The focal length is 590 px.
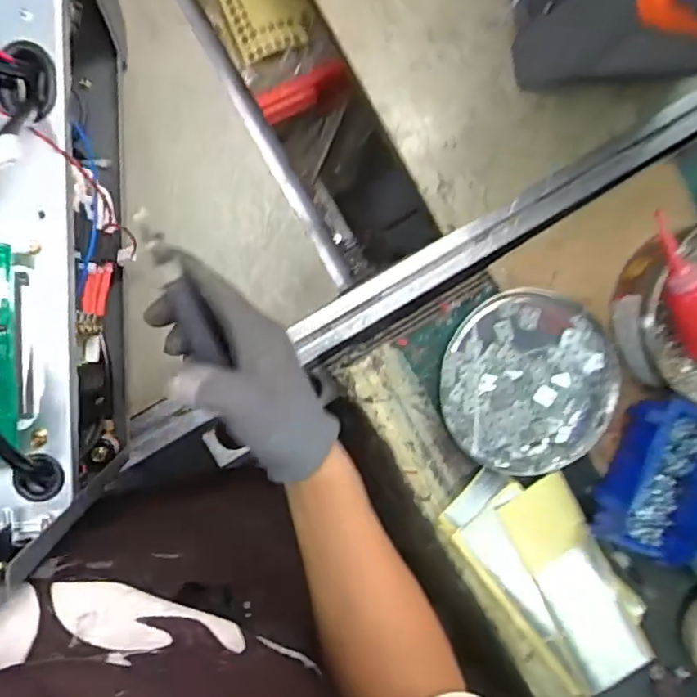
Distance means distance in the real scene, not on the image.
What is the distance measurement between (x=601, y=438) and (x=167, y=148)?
0.548 meters

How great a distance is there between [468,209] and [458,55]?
0.504 ft

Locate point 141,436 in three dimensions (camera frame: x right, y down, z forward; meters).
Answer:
(-0.202, 0.086, 0.578)

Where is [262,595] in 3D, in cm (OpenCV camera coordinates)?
(-6.5, 18.5, 44.3)

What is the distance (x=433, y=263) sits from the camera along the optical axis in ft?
2.057

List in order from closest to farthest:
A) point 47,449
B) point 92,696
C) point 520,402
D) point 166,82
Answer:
point 92,696 < point 47,449 < point 166,82 < point 520,402

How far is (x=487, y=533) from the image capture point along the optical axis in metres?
0.630

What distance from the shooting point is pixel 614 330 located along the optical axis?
2.143ft

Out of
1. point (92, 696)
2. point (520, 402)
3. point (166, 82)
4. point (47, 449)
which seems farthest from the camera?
point (520, 402)

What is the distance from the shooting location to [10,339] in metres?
0.348

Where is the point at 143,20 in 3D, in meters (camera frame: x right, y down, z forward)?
(-0.194, -0.311, 0.558)

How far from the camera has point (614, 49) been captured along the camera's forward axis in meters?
0.506

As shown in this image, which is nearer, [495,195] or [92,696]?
[92,696]

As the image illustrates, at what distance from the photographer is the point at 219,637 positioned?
0.300m

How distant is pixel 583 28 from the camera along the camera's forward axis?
490 millimetres

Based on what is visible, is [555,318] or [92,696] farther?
[555,318]

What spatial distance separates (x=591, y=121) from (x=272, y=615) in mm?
598

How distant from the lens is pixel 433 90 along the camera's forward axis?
0.602m

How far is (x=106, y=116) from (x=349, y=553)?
439 millimetres

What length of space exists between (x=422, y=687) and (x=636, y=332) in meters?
0.421

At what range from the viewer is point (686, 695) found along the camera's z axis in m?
0.723

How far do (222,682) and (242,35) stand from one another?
0.706 m

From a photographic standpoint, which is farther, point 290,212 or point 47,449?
point 290,212
